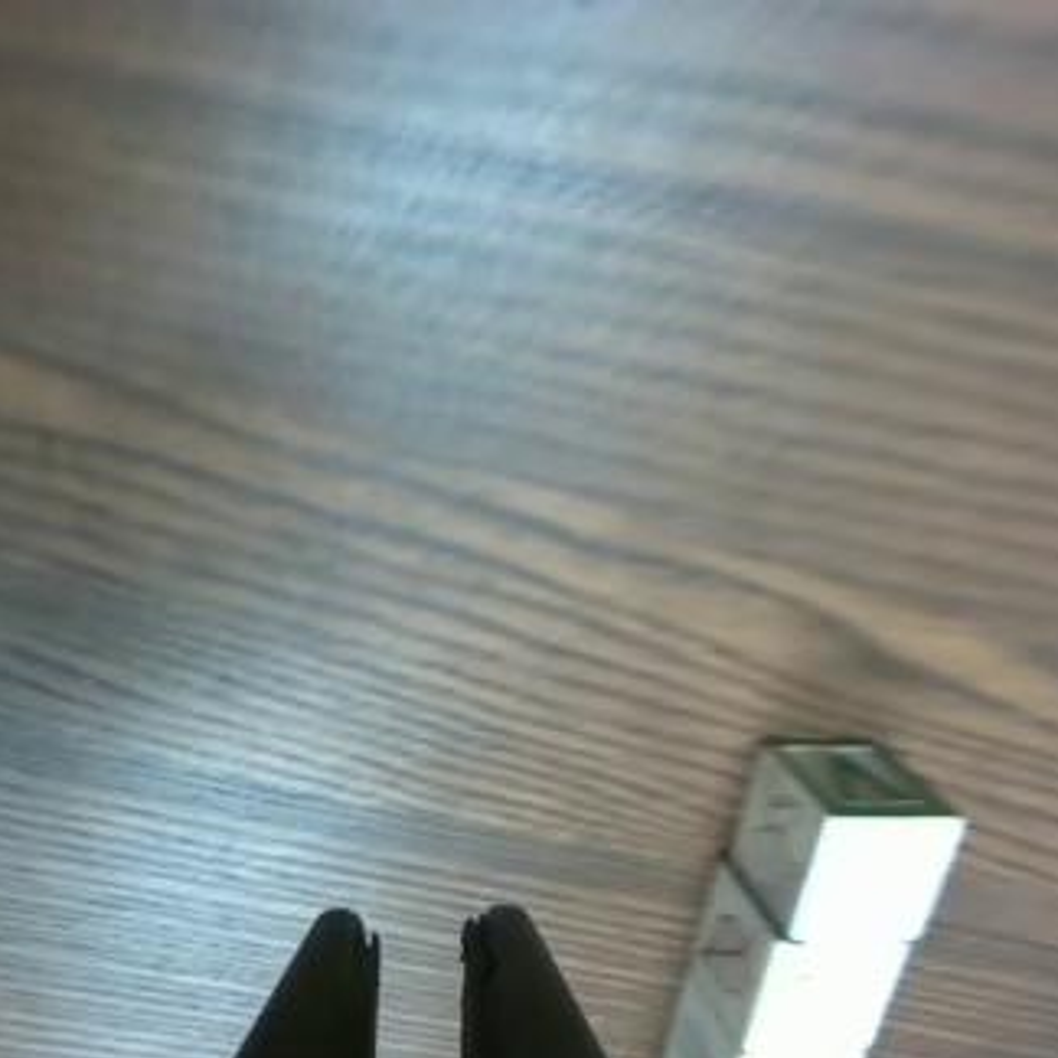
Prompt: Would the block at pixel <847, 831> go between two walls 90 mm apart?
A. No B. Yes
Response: B.

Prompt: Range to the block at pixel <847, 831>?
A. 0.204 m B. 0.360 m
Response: A.

